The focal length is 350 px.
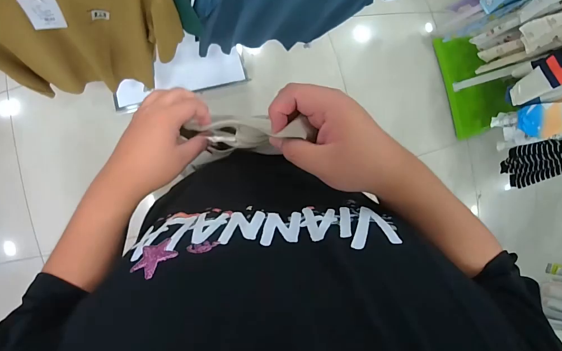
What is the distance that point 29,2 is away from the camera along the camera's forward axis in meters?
0.41

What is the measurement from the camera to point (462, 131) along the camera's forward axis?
1.97 m

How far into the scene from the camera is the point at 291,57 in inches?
65.32

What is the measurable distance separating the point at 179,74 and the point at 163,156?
47.55 inches

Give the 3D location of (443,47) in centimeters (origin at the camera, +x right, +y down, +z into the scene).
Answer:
(100.2, -72.7, 180.5)

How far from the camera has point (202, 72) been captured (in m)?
1.47

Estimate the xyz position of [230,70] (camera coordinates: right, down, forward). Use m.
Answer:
(-0.226, -0.478, 1.520)

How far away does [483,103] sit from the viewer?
1.98 metres

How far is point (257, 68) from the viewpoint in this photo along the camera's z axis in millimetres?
1614

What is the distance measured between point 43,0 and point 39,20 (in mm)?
81

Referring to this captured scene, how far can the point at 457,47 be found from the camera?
1736 mm

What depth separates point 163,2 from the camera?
525 mm

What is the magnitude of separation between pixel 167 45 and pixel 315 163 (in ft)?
1.68

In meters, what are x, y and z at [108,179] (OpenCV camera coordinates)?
(-0.180, 0.006, 0.331)

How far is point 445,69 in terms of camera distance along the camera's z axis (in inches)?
76.33
